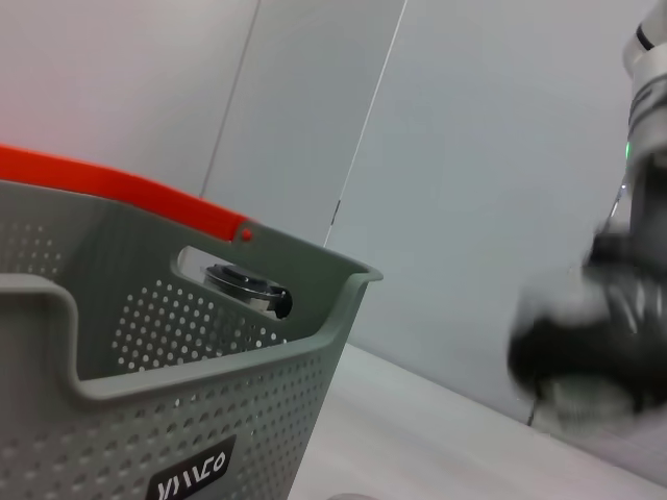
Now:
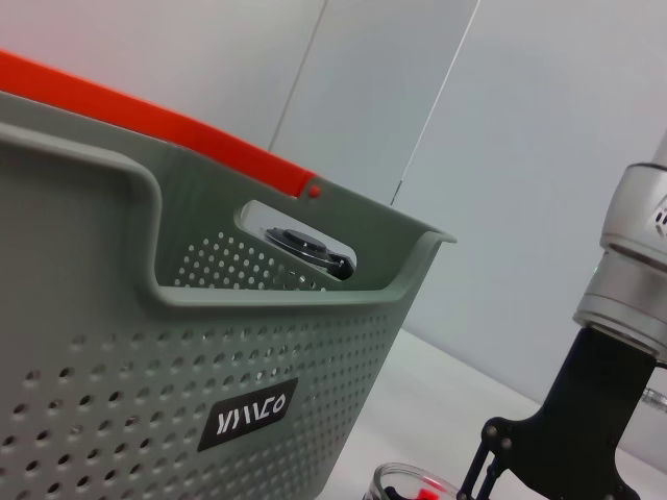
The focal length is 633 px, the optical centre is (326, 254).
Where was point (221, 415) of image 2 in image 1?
[160, 484]
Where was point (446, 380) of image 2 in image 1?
[396, 394]
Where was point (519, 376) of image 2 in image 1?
[466, 381]
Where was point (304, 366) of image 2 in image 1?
[241, 421]
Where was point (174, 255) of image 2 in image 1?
[112, 308]
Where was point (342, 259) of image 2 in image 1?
[283, 291]
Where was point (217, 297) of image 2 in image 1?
[143, 381]
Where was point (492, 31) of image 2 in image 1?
[413, 52]
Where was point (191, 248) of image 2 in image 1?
[130, 298]
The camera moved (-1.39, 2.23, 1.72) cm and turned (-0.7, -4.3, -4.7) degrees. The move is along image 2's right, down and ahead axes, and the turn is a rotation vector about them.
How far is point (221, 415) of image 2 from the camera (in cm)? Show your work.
In image 1: (160, 484)
Lens distortion: small
Corrected for the turn = (160, 484) rotated by (0.7, 4.3, 4.7) degrees = (193, 459)
Shift in y = 459 - 415 = 44 px
Pixels from centre = 459 - 254 = 205 px
Depth = (focal length · move down - pixels from centre · move ahead) / shift = (633 · 2.23 - 205 · 1.72) / 44 = (1411.59 - 352.6) / 44 = 1058.99 / 44 = 24.1 cm
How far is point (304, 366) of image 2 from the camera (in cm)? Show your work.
In image 1: (241, 421)
Lens distortion: small
Corrected for the turn = (241, 421) rotated by (0.7, 4.3, 4.7) degrees = (276, 406)
Shift in y = 406 - 366 = 40 px
Pixels from centre = 406 - 254 = 152 px
Depth = (focal length · move down - pixels from centre · move ahead) / shift = (633 · 2.23 - 152 · 1.72) / 40 = (1411.59 - 261.44) / 40 = 1150.15 / 40 = 28.8 cm
